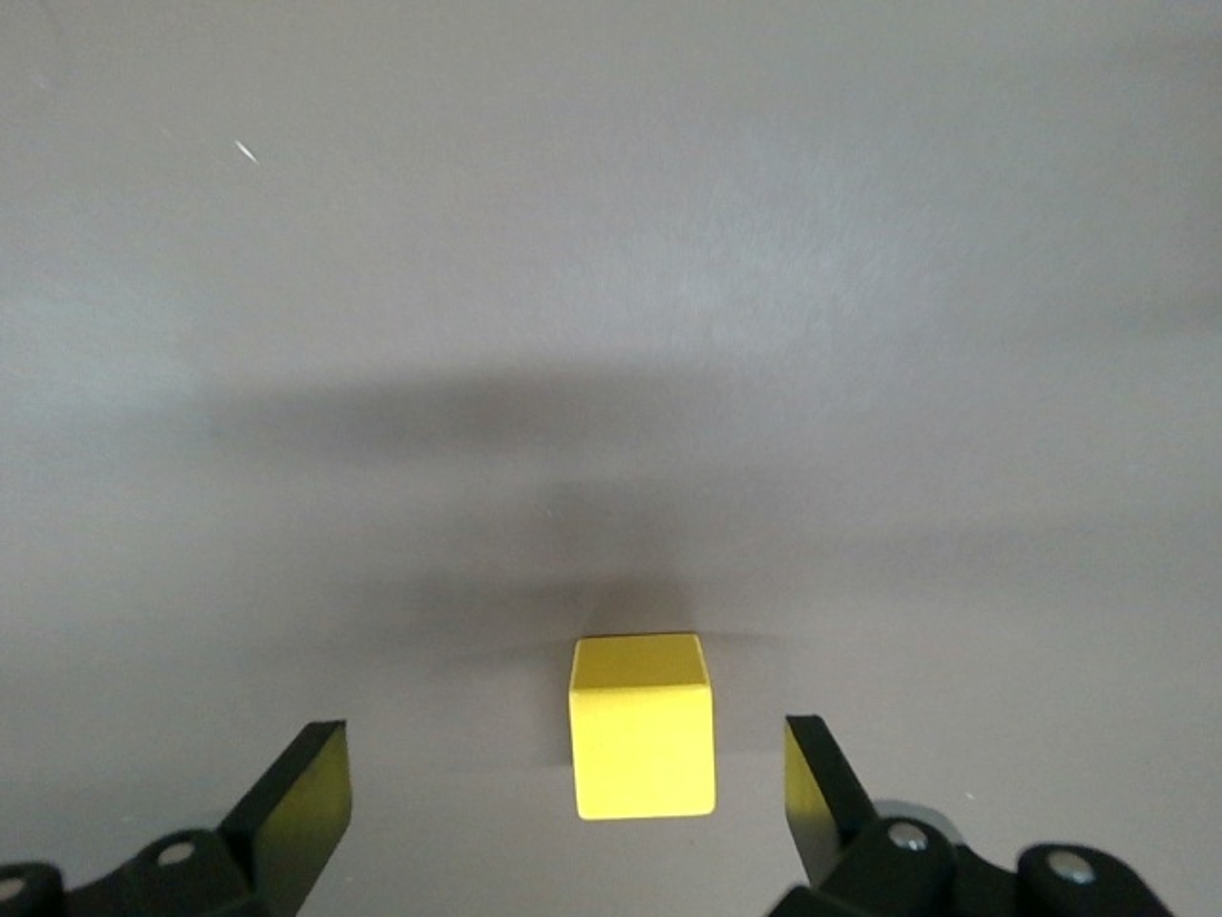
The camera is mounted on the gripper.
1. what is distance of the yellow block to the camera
Looks like 24.7 cm.
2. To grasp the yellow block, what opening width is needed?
4.7 cm wide.
